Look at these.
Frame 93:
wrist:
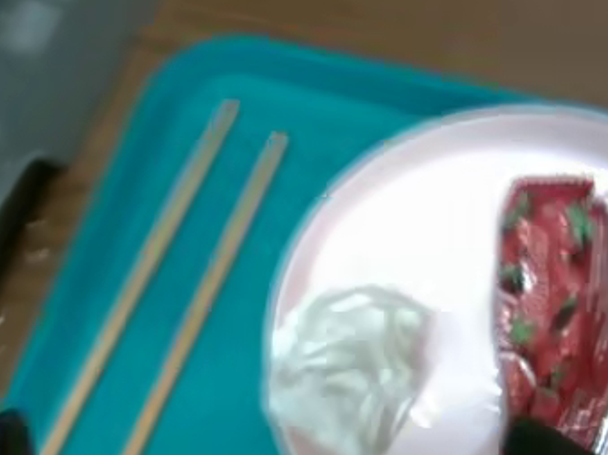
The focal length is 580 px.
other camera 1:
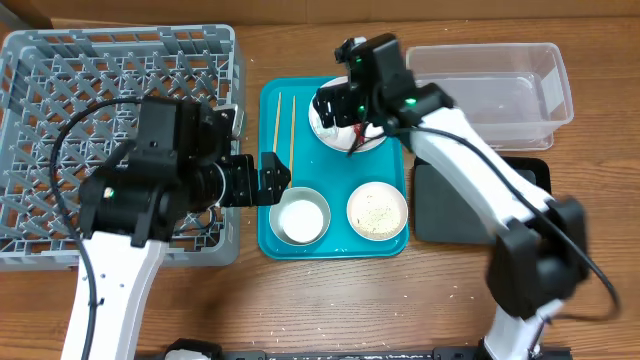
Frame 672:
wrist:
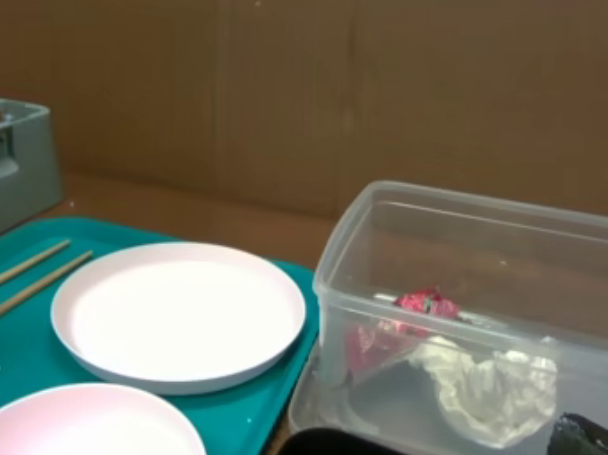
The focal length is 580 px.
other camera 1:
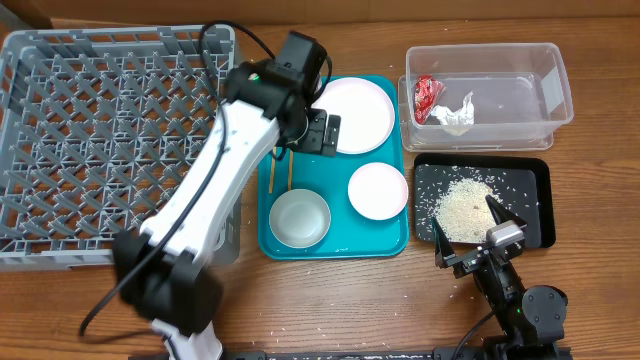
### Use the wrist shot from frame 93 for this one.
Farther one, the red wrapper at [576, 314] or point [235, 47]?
Point [235, 47].

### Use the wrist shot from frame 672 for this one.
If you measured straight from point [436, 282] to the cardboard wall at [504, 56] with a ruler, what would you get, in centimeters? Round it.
22 cm.

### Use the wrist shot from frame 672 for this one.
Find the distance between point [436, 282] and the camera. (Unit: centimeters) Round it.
47 cm.

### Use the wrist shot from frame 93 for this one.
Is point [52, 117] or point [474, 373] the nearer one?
Point [474, 373].

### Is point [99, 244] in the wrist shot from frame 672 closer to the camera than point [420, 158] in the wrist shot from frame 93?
No.

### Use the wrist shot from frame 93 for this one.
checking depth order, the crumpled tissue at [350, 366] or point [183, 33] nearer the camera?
The crumpled tissue at [350, 366].

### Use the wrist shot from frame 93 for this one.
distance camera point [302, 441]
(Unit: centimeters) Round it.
22 cm.

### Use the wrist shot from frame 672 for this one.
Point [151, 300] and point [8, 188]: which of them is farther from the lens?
Point [8, 188].

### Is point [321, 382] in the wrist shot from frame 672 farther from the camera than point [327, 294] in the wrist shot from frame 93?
Yes.

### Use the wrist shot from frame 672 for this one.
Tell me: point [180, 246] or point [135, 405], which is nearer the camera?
Point [135, 405].

